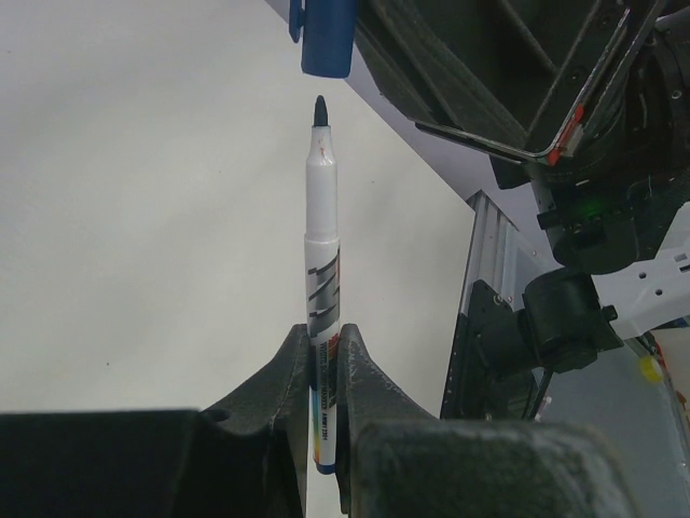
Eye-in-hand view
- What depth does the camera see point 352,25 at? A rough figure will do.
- Roughly 88 mm.
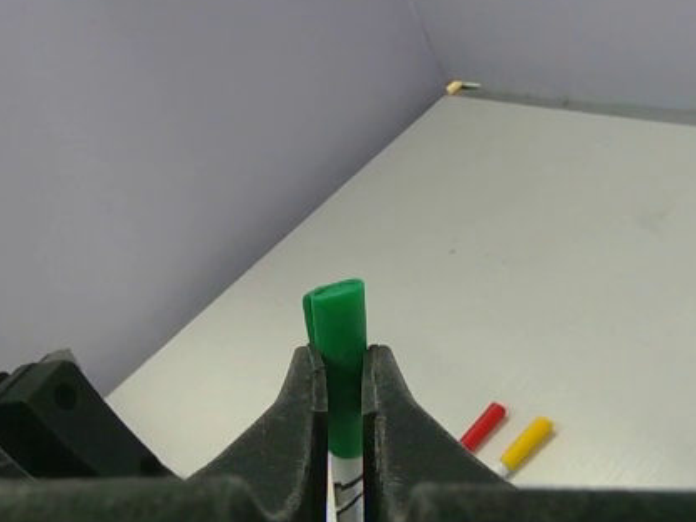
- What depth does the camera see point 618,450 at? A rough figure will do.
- Roughly 398 mm.
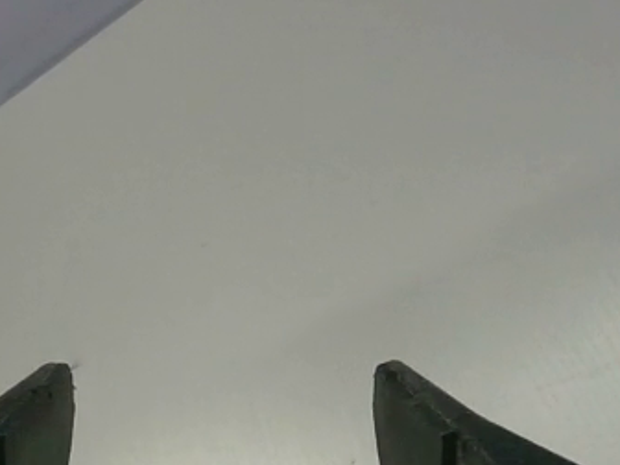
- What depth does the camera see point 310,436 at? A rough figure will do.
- Roughly 350 mm.
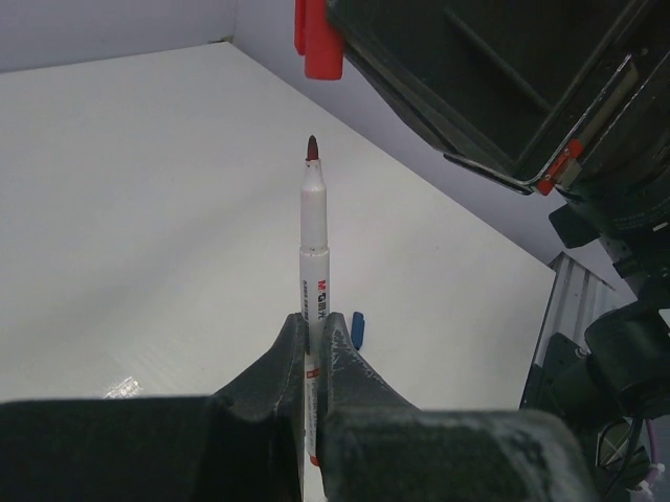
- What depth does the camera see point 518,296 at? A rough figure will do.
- Roughly 560 mm.
